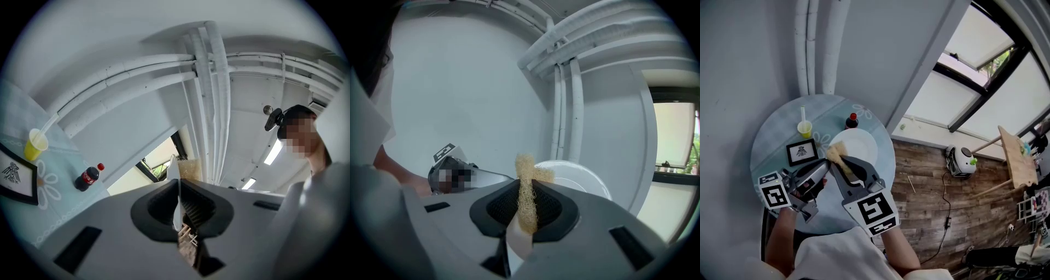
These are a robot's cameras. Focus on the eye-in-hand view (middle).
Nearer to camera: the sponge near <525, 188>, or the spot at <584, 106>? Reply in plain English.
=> Of the sponge near <525, 188> and the spot at <584, 106>, the shallower in depth is the sponge near <525, 188>.
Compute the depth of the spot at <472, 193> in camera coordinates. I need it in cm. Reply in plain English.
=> Seen from the camera, the spot at <472, 193> lies at a depth of 6.1cm.
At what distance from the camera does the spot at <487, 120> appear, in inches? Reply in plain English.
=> From the lens, the spot at <487, 120> is about 25.9in away.
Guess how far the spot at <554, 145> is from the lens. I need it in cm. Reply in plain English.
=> The distance from the camera to the spot at <554, 145> is 70.0cm.
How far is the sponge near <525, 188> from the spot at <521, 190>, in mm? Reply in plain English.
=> Measured point to point, the sponge near <525, 188> and the spot at <521, 190> are 5mm apart.
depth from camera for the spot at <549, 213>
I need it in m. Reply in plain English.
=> The spot at <549, 213> lies at roughly 0.064m from the camera.
